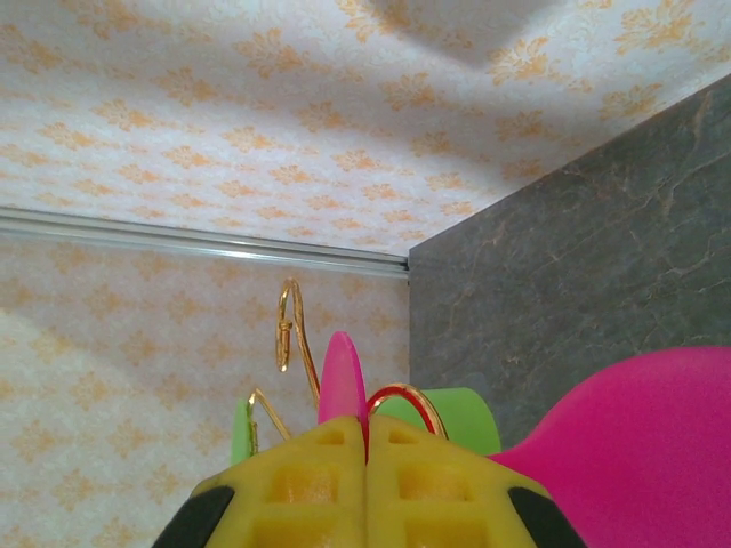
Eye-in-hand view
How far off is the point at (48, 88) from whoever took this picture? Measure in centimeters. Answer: 39.9 cm
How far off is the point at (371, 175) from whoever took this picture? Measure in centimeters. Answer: 56.1 cm
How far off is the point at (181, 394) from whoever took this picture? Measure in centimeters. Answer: 74.3 cm
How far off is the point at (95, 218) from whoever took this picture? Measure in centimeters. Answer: 72.1 cm
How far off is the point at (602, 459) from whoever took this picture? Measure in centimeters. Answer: 11.8 cm
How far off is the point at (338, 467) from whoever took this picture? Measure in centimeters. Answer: 7.0 cm
